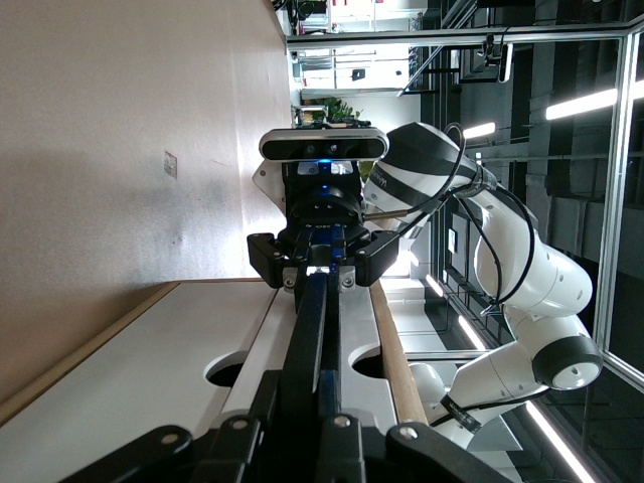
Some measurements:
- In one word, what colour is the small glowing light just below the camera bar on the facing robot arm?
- Blue
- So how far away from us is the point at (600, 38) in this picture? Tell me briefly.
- Looks like 127.8 cm.
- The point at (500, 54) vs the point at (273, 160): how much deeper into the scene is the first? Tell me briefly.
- Close to 94.5 cm.
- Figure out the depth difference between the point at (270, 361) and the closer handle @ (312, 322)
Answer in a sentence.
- It's 4.6 cm farther away.
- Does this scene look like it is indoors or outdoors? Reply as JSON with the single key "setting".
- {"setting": "indoors"}
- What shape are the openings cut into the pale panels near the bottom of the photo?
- Rounded, like ovals
